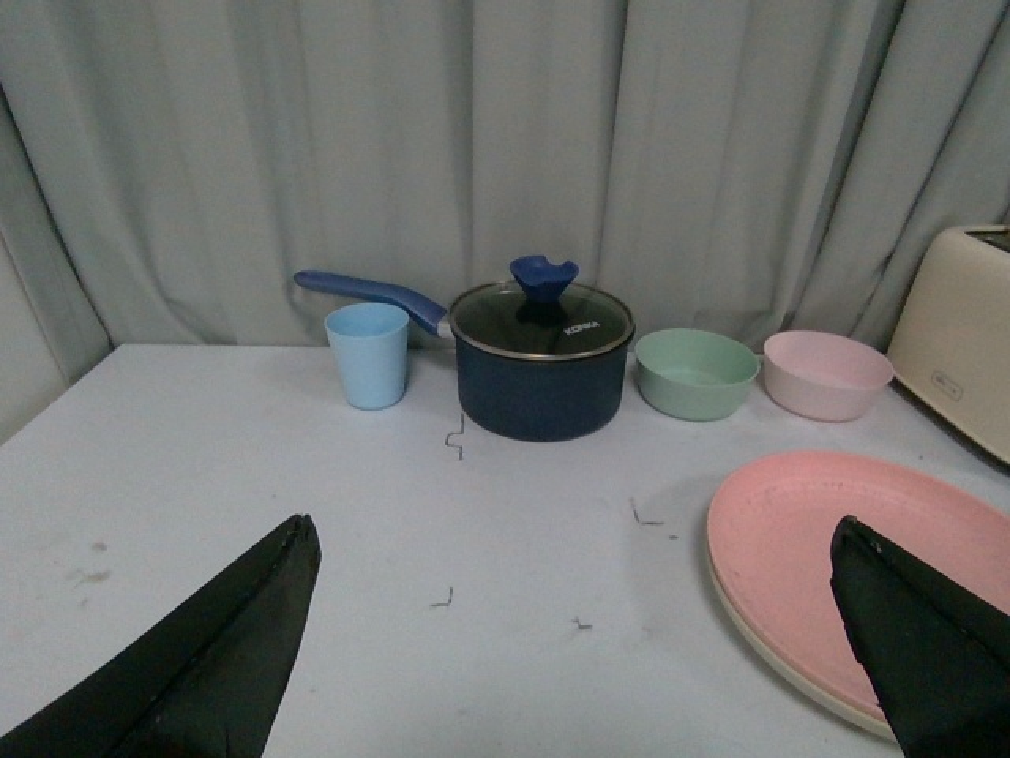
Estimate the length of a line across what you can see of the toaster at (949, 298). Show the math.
Actual span ≈ 18.2 cm
Opposite edges: (949, 229), (949, 422)
Span in pixels = 422 - 229 = 193 px
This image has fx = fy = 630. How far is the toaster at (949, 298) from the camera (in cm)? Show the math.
Depth = focal length · actual span / span in pixels = 630 · 18.2 / 193 = 59.4 cm
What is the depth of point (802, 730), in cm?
33.0
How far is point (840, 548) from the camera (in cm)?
9.8
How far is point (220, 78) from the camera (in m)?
0.525
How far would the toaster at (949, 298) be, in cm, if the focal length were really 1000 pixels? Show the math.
Depth = focal length · actual span / span in pixels = 1000 · 18.2 / 193 = 94.3 cm
